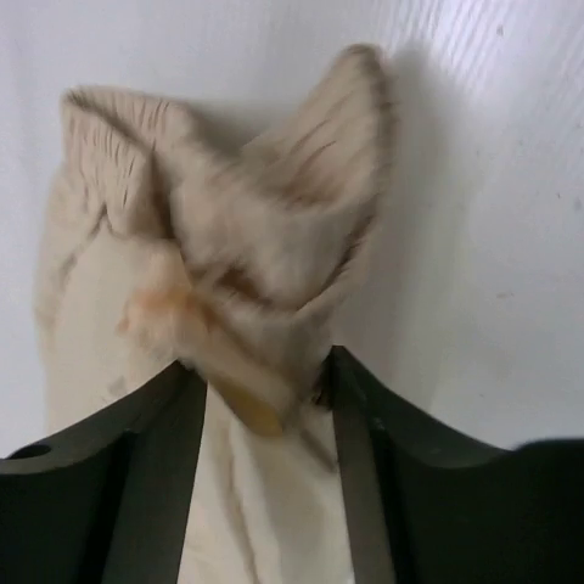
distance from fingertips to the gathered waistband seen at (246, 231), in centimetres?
About 3.9 cm

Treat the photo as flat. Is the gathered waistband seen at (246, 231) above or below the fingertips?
Above

